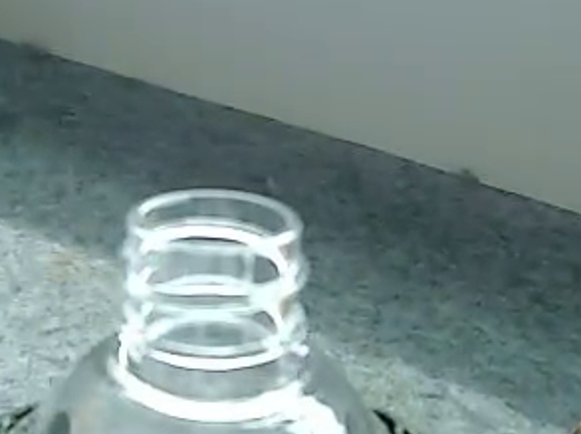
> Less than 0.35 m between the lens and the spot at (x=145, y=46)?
Nope
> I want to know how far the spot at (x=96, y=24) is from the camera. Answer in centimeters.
50.0 cm
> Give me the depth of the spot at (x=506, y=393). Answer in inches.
13.4 in
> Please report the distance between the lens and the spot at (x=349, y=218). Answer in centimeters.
42.3 cm
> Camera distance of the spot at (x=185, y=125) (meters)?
0.469 m
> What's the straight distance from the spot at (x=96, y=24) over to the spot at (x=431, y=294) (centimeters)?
24.8 cm
